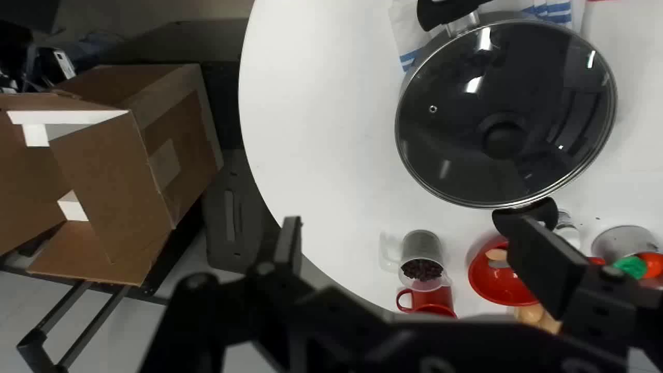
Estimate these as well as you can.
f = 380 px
Question: in the picture how much farther away point (30, 291) is than the lid at (455, 161)
Reply in plain English.
Answer: Relative to the camera, point (30, 291) is deeper than the lid at (455, 161) by 49.4 inches.

Question: In this picture, how far from the camera is point (277, 18)? Reply in plain English.
Answer: From the viewpoint of this photo, point (277, 18) is 21.9 inches away.

Question: What depth does the camera see point (423, 352) at? Reply in plain English.
Answer: Point (423, 352) has a depth from the camera of 3.1 inches.

Question: How far is it from the lid at (455, 161) over to point (423, 352)? Reply in plain English.
Answer: Straight-line distance, the lid at (455, 161) to point (423, 352): 17.7 inches.

Question: Find the depth of point (582, 30). Reply in plain English.
Answer: The distance between the camera and point (582, 30) comes out to 19.3 inches.

Question: Give me the range from the camera to point (67, 120). Reply in plain English.
Answer: The depth at point (67, 120) is 29.4 inches.

Question: Could you estimate how far point (18, 321) is from the camera? Reply in plain English.
Answer: The camera sees point (18, 321) at a depth of 63.7 inches.

Question: Estimate the distance from the camera to point (61, 263). Reply in plain English.
Answer: In this image, the depth of point (61, 263) is roughly 34.5 inches.

